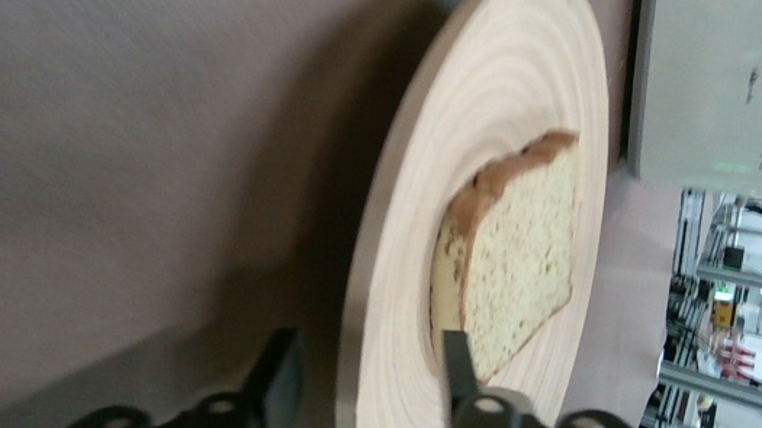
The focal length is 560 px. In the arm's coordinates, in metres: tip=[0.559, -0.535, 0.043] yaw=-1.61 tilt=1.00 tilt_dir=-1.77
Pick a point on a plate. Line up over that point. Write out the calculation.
Plate: pixel (511, 70)
Where the gripper would land: (349, 374)
Gap right in the image ≈ 0.140 m
Gap up in the image ≈ 0.083 m
Image right, in the arm's axes = (cos(yaw), sin(yaw)) = (cos(-1.61), sin(-1.61)) = (-0.039, -0.999)
Image up, in the arm's axes = (-sin(yaw), cos(yaw)) = (0.999, -0.039)
Move = gap right * image right + gap up * image up = 0.140 * (-0.039, -0.999) + 0.083 * (0.999, -0.039) = (0.077, -0.143) m
Target = tip + move = (0.559, -0.535) + (0.077, -0.143) = (0.636, -0.678) m
Distance to move = sqrt(0.077^2 + (-0.143)^2) = 0.162 m
Already lined up (within 0.02 m)? 0.162 >= 0.02, so no
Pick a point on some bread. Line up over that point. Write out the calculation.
Bread: pixel (502, 254)
Where the gripper would land: (349, 374)
Gap right in the image ≈ 0.115 m
Gap up in the image ≈ 0.000 m
Image right, in the arm's axes = (cos(yaw), sin(yaw)) = (cos(-1.61), sin(-1.61)) = (-0.039, -0.999)
Image up, in the arm's axes = (-sin(yaw), cos(yaw)) = (0.999, -0.039)
Move = gap right * image right + gap up * image up = 0.115 * (-0.039, -0.999) + 0.000 * (0.999, -0.039) = (-0.004, -0.115) m
Target = tip + move = (0.559, -0.535) + (-0.004, -0.115) = (0.555, -0.650) m
Distance to move = sqrt((-0.004)^2 + (-0.115)^2) = 0.115 m
Already lined up (within 0.02 m)? 0.115 >= 0.02, so no
